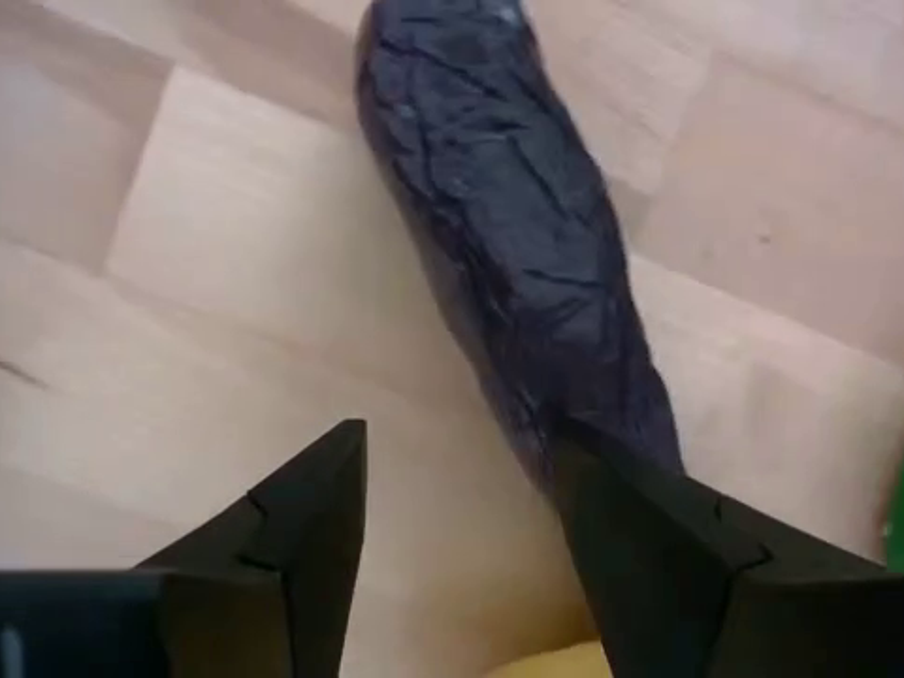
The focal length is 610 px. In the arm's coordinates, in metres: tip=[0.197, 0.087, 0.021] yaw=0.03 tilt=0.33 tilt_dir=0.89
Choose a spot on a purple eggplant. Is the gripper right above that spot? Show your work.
Purple eggplant: at (513, 247)
Where the gripper would land: (413, 416)
Gap right in the image: about 0.007 m
Gap up in the image: about 0.036 m
Image right, in the arm's axes = (cos(yaw), sin(yaw)) = (cos(0.03), sin(0.03)) = (1.000, 0.030)
Image up, in the arm's axes = (-sin(yaw), cos(yaw)) = (-0.030, 1.000)
Move = gap right * image right + gap up * image up = 0.007 * (1.000, 0.030) + 0.036 * (-0.030, 1.000) = (0.006, 0.036) m
Goal = tip + move = (0.197, 0.087) + (0.006, 0.036) = (0.203, 0.123) m
Length of the move = sqrt(0.006^2 + 0.036^2) = 0.036 m
Lined up (within 0.02 m)? 0.036 >= 0.02, so no
